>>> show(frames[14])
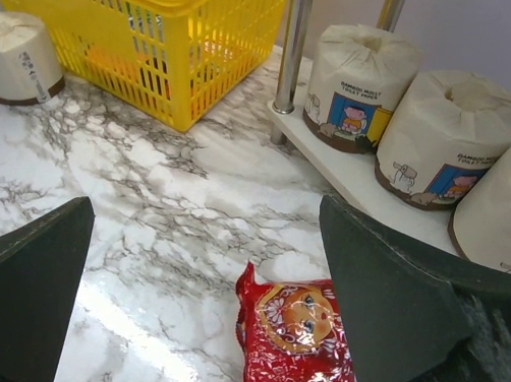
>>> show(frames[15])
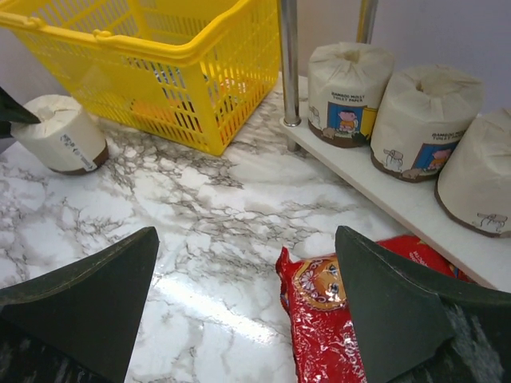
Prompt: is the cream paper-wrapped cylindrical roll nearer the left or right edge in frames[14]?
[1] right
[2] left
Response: 1

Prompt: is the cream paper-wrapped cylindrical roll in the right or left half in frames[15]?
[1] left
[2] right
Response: 2

